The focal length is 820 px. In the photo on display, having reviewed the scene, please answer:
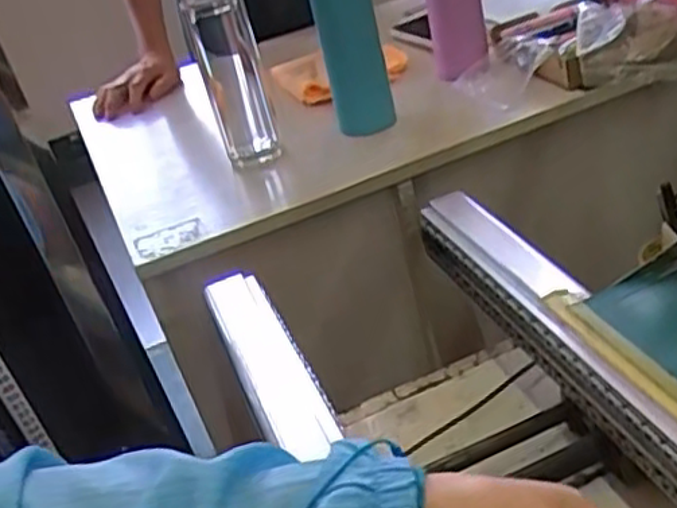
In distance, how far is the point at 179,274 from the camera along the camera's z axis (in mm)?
793

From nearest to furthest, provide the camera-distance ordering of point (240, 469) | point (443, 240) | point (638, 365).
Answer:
point (240, 469) → point (638, 365) → point (443, 240)

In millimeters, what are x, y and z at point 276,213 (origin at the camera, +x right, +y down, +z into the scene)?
(-60, -39, 800)

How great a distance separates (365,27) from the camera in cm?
91.8

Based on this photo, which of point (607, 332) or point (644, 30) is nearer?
point (607, 332)

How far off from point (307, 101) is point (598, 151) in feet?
1.199

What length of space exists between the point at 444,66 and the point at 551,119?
0.172 metres

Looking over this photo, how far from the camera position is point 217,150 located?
1.045 metres

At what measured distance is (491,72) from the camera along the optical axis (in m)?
1.027

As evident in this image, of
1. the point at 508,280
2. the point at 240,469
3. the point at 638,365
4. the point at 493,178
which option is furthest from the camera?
the point at 493,178

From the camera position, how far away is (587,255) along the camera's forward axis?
3.180 feet

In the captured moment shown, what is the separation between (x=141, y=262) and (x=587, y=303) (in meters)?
0.417

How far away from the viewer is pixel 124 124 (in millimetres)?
1182

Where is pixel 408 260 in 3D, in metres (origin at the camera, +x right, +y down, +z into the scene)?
(0.075, 0.007, 0.868)

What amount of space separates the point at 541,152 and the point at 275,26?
0.613 m

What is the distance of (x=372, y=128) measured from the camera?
960 millimetres

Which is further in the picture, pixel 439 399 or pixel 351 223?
pixel 351 223

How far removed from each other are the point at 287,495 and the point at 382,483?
46mm

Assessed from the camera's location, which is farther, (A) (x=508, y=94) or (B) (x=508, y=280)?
(A) (x=508, y=94)

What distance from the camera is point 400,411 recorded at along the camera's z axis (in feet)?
2.361

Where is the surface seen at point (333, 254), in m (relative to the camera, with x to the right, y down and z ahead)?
(-0.005, 0.000, 0.841)

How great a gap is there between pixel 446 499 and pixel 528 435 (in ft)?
0.872

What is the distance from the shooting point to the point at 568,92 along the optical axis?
93.5 centimetres
